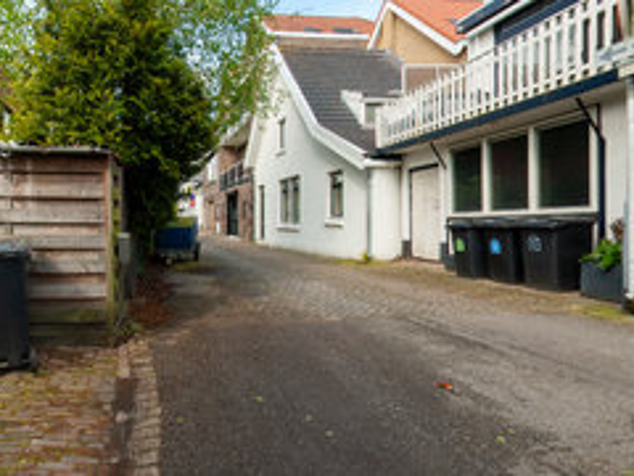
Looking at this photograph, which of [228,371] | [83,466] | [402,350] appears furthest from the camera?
[402,350]

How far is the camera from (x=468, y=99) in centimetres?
982

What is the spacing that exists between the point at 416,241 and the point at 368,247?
3.28 feet

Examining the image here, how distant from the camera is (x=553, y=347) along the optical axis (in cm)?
513

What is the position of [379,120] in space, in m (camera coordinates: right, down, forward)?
(1.10, -2.57, 12.63)

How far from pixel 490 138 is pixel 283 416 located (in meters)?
7.97

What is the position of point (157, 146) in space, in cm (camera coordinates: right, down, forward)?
(-180, -101, 571)

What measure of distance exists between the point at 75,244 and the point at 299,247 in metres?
12.2

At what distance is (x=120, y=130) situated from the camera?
17.5ft

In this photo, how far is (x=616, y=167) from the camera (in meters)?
7.94

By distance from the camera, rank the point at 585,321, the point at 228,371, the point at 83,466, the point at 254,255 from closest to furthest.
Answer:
the point at 83,466
the point at 228,371
the point at 585,321
the point at 254,255

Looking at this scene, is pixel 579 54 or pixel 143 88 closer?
pixel 143 88

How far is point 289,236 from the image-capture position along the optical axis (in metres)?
17.1

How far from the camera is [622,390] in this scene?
403 cm

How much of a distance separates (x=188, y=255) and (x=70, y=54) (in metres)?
7.27

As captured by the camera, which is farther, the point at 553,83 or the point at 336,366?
the point at 553,83

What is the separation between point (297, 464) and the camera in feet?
8.21

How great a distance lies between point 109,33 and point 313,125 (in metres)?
9.15

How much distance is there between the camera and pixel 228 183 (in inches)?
1010

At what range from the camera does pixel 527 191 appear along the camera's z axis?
949 cm

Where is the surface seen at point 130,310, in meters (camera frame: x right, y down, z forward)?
(-2.10, 0.81, 5.69)

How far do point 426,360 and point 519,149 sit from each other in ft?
20.1

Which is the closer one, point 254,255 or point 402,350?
point 402,350
